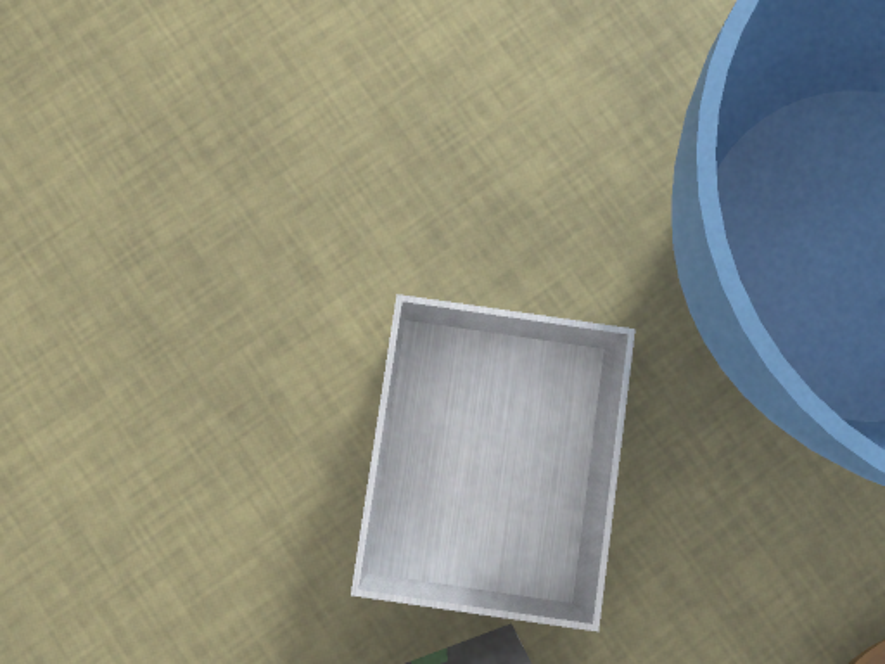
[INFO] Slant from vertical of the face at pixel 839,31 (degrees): 17°
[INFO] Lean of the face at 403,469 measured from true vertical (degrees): 90°
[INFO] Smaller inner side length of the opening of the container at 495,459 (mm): 67 mm
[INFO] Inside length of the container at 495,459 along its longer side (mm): 83 mm
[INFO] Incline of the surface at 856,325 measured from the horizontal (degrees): 0°
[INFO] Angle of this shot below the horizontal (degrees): 83°
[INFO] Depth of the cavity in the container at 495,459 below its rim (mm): 40 mm
